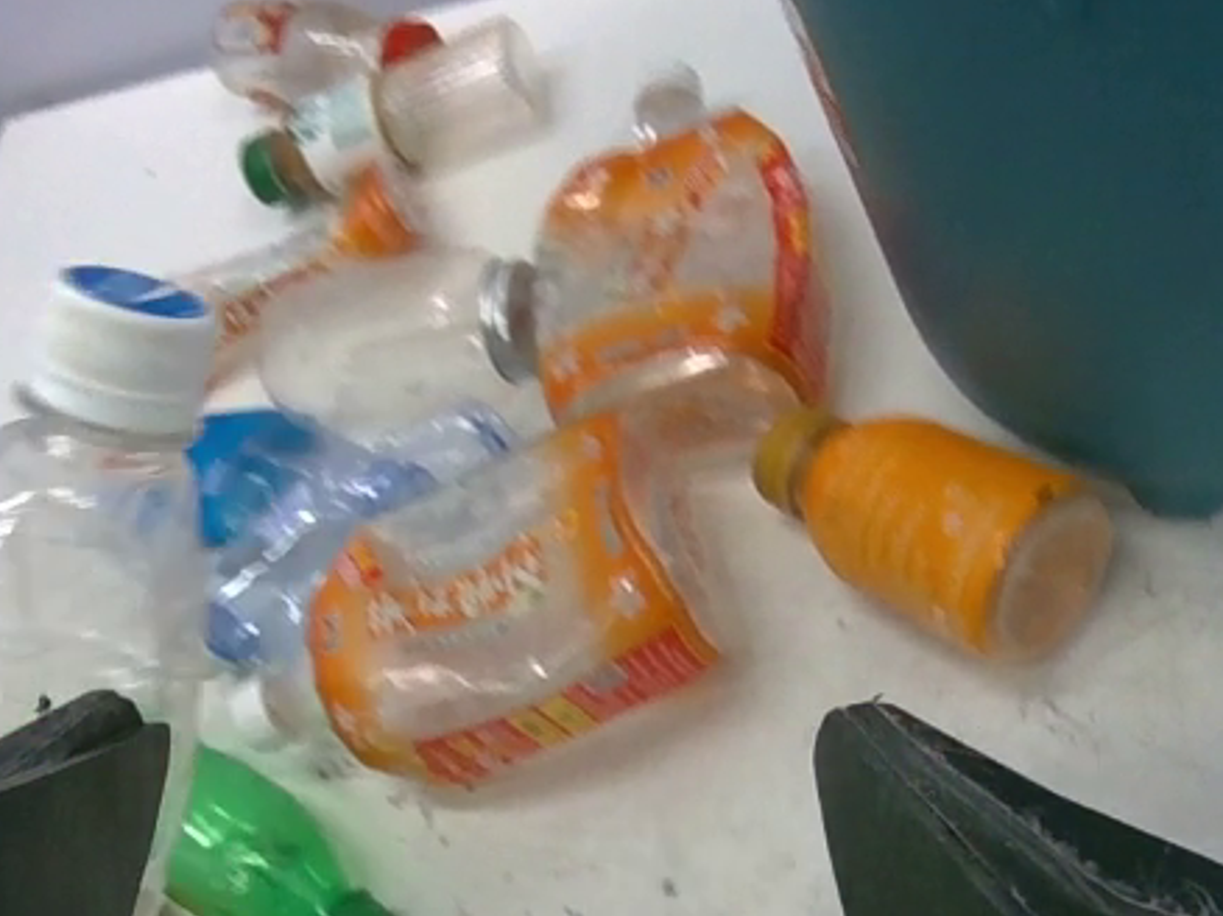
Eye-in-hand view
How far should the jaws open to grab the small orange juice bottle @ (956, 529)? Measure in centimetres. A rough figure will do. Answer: About 6 centimeters, judging by the image.
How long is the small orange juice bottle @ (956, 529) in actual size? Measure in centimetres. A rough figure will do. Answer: My estimate is 12 centimeters.
